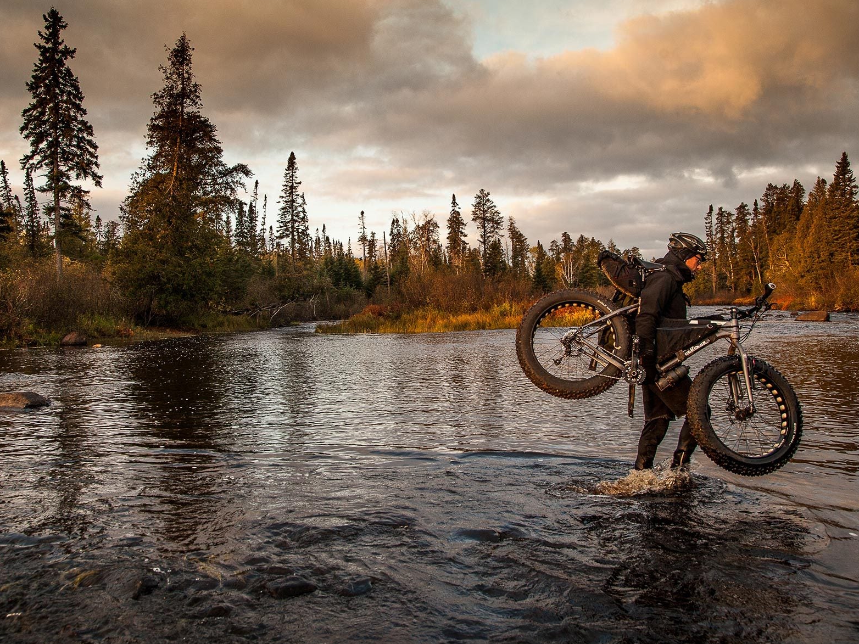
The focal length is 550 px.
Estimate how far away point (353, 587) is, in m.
3.62
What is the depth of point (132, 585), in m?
3.60
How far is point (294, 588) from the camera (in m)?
3.60
